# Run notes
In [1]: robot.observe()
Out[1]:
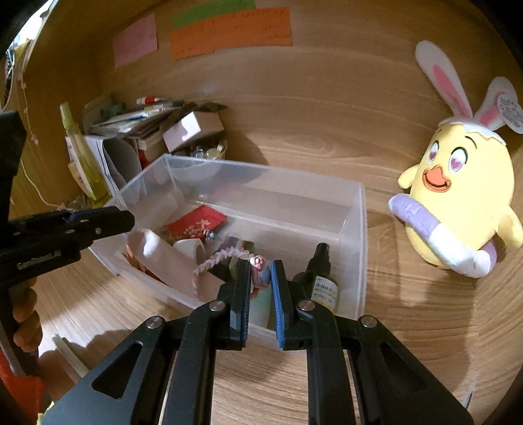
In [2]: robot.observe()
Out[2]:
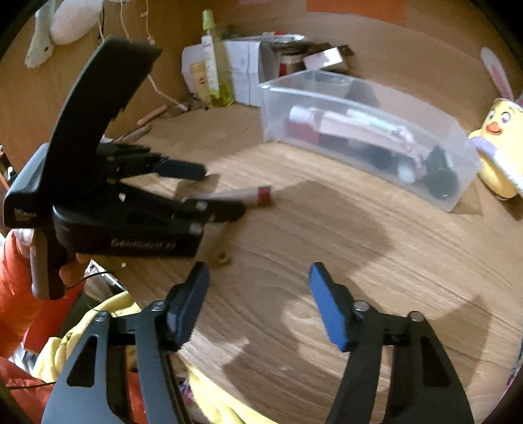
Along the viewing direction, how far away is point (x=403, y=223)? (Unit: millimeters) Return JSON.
{"answer_mm": 151}

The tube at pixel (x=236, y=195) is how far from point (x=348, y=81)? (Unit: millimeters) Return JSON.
{"answer_mm": 271}

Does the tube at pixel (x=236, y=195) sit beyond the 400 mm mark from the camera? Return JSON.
{"answer": false}

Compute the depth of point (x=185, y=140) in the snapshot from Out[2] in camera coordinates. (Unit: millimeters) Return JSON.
{"answer_mm": 281}

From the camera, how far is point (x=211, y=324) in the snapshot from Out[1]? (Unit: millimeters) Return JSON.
{"answer_mm": 66}

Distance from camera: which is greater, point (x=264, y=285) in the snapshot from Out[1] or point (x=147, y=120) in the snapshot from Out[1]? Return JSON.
{"answer": "point (x=147, y=120) in the snapshot from Out[1]"}

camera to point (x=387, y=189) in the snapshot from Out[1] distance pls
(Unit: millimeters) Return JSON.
{"answer_mm": 282}

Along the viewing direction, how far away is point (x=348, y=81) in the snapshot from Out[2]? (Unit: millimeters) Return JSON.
{"answer_mm": 248}

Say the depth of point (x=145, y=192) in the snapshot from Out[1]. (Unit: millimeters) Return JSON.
{"answer_mm": 232}

